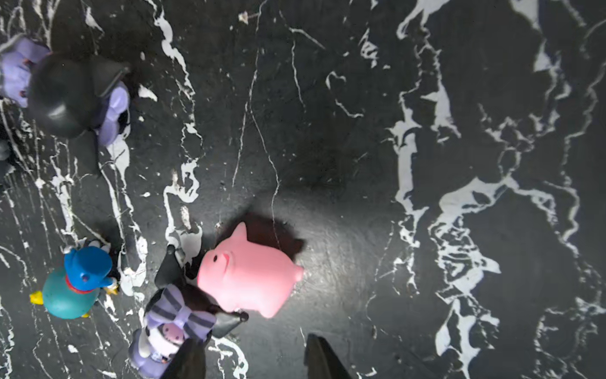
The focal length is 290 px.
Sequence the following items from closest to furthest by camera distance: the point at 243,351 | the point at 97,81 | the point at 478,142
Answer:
the point at 97,81
the point at 478,142
the point at 243,351

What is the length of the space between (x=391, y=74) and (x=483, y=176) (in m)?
0.057

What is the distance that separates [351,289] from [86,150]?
0.485ft

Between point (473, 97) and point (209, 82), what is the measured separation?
116 mm

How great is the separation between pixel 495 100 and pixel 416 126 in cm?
3.0

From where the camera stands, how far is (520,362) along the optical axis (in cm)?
16.0

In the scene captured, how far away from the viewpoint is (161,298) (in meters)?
0.130

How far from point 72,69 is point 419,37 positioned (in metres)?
0.149

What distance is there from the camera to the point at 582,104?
0.131 metres

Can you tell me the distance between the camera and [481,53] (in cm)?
12.8

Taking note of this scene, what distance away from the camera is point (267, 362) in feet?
0.559

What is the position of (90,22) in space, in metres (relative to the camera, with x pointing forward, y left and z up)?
(0.130, 0.108, 0.079)

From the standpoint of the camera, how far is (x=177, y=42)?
13.1cm

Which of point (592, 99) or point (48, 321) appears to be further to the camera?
point (48, 321)

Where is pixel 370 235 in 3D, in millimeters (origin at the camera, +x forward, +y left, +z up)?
(148, -31, -21)

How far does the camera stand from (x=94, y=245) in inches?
6.21

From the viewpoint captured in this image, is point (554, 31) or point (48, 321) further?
point (48, 321)

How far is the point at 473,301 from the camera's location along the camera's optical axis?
0.504 feet

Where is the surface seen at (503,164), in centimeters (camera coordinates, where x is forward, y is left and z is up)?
(13.8, -8.3, 1.0)

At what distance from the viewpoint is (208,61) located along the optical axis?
0.133m

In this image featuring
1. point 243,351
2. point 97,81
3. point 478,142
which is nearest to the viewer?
point 97,81

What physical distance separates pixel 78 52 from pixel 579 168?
0.235m
